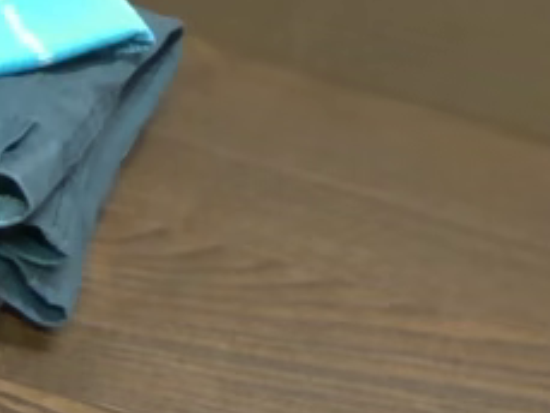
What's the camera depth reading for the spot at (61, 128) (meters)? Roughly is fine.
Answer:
0.30 m
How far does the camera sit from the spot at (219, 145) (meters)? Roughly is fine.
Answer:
0.48 m
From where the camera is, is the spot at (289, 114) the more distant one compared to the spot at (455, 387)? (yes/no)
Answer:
Yes
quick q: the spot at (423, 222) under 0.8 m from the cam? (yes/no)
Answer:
Yes
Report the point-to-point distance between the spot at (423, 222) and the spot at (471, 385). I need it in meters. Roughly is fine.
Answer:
0.13 m
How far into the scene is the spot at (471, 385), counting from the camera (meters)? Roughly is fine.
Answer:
0.37 m
